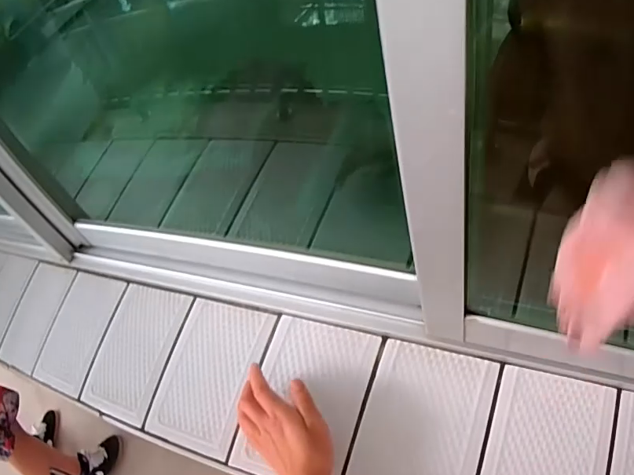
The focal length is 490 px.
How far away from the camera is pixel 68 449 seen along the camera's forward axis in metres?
1.625

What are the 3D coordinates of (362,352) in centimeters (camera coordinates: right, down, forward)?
(5.3, 13.6, 56.1)

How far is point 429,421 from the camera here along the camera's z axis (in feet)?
1.607

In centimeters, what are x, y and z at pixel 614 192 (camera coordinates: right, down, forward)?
(13.8, -2.7, 20.0)

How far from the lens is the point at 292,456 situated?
436mm

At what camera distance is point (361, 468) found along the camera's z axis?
483mm

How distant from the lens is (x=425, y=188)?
1.067ft

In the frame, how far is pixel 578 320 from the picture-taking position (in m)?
0.222

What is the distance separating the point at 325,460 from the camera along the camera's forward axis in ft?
1.407

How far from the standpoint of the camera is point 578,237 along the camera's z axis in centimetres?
21.4

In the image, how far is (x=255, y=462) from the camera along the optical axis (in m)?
0.517
